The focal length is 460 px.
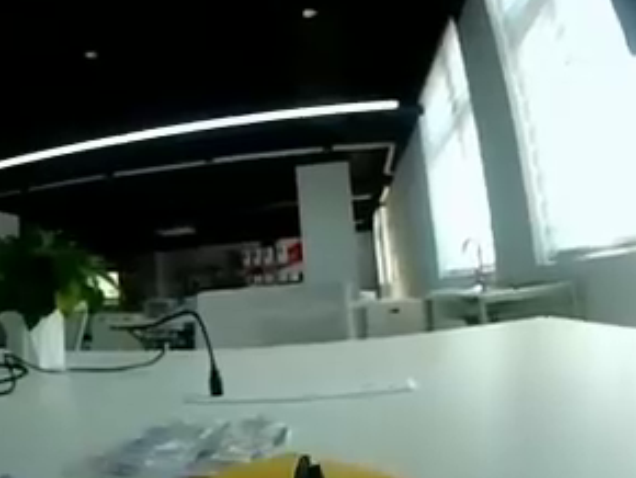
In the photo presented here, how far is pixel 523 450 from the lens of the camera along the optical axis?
282 millimetres

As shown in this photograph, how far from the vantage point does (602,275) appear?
59.76 inches

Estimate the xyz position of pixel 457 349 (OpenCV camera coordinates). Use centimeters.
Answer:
(23.8, 19.1, 75.8)

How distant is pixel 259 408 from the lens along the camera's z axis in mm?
504

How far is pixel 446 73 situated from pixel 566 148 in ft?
6.314

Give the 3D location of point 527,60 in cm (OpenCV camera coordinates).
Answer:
(102.3, -87.8, 199.3)

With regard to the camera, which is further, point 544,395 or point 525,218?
point 525,218

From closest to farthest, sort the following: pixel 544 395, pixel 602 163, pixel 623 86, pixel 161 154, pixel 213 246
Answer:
pixel 544 395
pixel 623 86
pixel 602 163
pixel 161 154
pixel 213 246

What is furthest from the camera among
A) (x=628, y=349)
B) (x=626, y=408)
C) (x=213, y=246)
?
(x=213, y=246)

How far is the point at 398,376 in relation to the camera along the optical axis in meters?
0.623

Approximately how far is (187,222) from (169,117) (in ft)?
5.084

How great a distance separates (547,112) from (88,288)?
1.960m

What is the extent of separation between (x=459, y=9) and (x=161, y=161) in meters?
3.275

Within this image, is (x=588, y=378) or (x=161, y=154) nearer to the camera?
(x=588, y=378)

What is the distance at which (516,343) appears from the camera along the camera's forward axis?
71.8 centimetres

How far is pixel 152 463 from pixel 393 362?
479mm

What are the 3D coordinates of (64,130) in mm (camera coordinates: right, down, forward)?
(-2432, -1032, 3891)

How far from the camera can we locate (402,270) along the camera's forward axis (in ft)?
17.383

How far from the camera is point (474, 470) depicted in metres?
0.269

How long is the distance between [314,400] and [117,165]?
4.650 m

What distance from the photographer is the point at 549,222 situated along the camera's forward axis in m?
2.023

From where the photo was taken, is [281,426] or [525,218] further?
[525,218]

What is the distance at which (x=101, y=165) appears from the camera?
4501 mm
